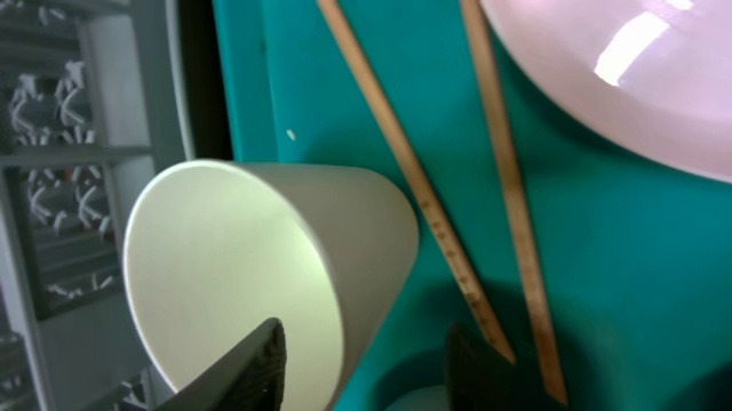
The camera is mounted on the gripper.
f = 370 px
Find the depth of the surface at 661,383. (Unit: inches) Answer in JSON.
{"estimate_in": 5.2}

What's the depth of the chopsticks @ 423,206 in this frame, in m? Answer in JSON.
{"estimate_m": 0.153}

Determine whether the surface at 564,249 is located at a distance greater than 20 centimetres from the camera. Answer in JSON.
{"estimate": false}

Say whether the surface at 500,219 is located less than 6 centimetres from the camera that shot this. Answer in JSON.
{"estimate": false}

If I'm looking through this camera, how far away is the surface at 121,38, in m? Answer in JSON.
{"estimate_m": 0.138}

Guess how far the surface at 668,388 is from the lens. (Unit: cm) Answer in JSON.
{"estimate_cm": 13.1}

